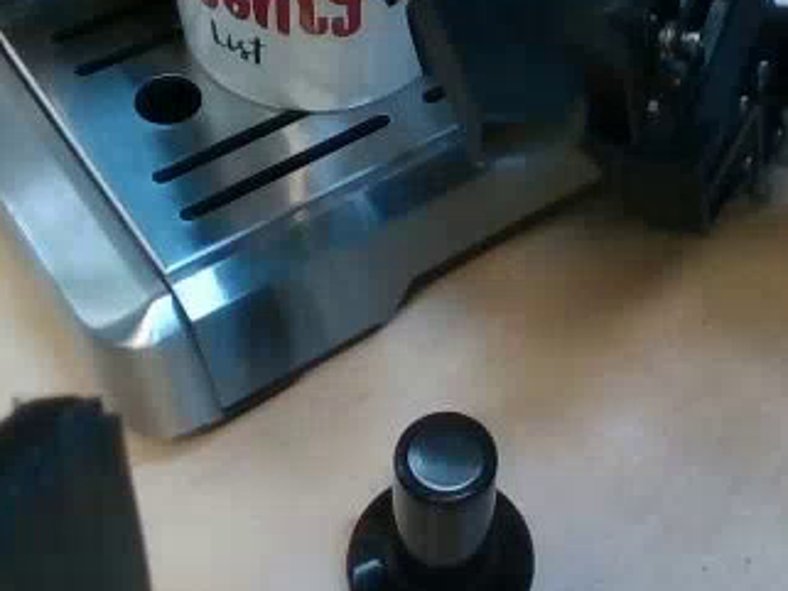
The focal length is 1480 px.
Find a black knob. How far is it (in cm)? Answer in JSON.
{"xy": [440, 562], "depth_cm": 37.4}
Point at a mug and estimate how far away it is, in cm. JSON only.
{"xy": [288, 23], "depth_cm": 39.6}
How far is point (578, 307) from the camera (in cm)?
45.9
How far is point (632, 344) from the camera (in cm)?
45.2
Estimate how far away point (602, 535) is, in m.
0.412
